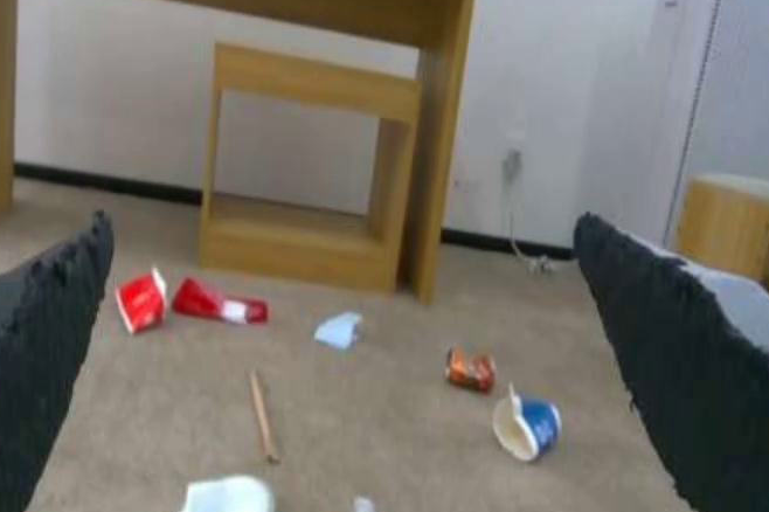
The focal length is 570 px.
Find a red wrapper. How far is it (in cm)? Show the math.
Pixel: (196, 299)
Endpoints: (177, 293), (265, 321)
Apparent span = √((265 − 177)² + (321 − 293)²) = 92 px
True span ≈ 20.8 cm
Depth = focal length × true span ÷ apparent span = 570 × 20.8 ÷ 92 = 128.9 cm
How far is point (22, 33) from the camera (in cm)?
198.2
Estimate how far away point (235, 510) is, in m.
0.75
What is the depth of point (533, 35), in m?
2.13
